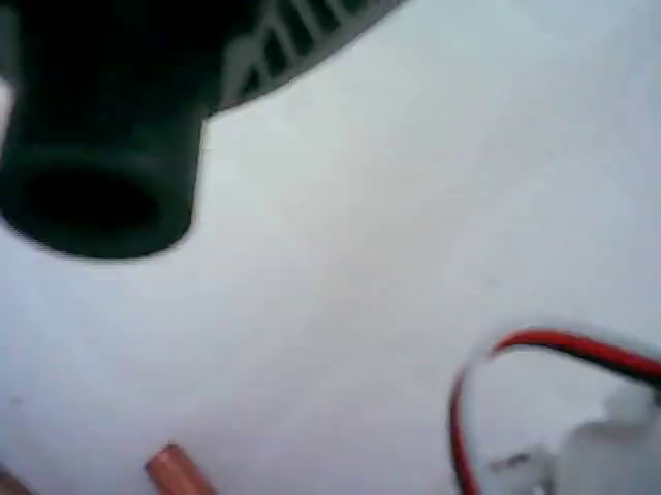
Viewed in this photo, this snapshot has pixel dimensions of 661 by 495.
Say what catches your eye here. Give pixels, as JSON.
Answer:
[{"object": "black sleeve", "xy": [104, 155]}, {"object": "red wire", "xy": [538, 337]}]

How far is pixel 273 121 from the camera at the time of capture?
23.1 cm
